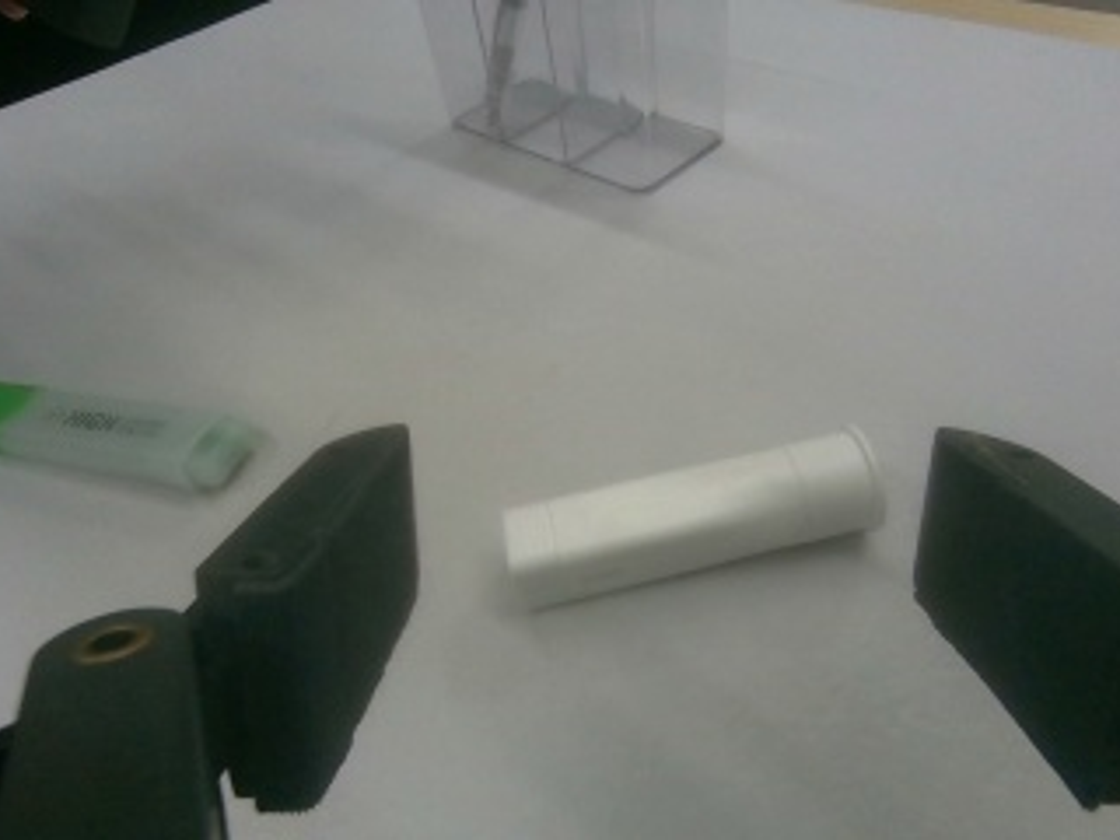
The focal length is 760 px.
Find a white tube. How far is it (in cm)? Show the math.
Position in the image: (694, 516)
Edge pixels: (505, 564), (876, 474)
Apparent size = √((876 - 505)² + (564 - 474)²) = 382 px
Real size ≈ 8.8 cm
Distance = focal length · real size / apparent size = 760 · 8.8 / 382 = 17.5 cm
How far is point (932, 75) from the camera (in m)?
0.36
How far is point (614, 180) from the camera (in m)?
0.32
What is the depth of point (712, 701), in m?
0.17
